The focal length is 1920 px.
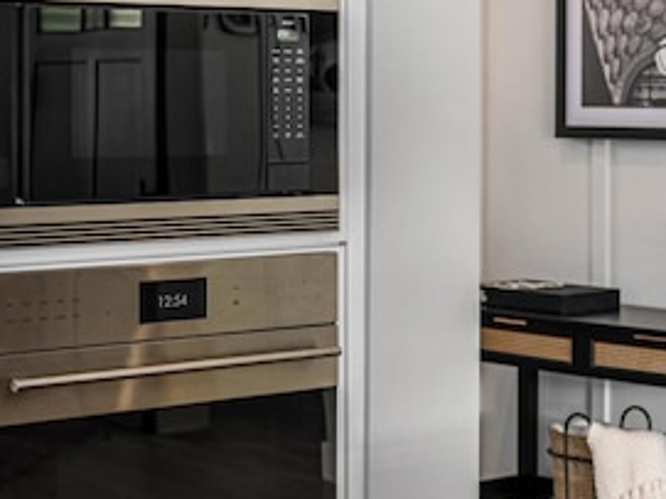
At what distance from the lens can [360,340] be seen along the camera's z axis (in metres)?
3.81

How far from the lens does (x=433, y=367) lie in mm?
3942

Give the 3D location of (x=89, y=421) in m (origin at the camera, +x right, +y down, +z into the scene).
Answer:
(-0.42, 0.30, 3.34)

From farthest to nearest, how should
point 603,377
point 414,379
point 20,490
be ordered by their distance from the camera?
point 603,377
point 414,379
point 20,490

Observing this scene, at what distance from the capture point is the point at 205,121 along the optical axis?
3521 millimetres

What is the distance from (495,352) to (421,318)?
2069mm

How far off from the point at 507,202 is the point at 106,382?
326 cm

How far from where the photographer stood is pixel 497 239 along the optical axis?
21.3ft

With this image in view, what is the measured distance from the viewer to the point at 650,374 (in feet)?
18.0

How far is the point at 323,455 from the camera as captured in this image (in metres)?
3.75

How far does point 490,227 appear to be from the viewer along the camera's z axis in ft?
21.3

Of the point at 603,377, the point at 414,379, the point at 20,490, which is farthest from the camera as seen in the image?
the point at 603,377

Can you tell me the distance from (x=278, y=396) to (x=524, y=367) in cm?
232

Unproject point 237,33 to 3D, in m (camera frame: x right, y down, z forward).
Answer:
(-0.18, -0.40, 3.56)

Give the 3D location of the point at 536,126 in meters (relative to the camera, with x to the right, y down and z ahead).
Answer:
(0.66, -0.40, 6.30)

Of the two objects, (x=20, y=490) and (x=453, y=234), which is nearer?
(x=20, y=490)

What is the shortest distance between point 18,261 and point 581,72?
3.20 meters

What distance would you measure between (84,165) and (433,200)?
87 cm

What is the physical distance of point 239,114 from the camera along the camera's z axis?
11.7ft

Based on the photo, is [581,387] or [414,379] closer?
[414,379]

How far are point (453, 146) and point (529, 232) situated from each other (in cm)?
247

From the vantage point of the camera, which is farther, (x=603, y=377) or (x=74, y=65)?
(x=603, y=377)

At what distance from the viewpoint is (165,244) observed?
136 inches
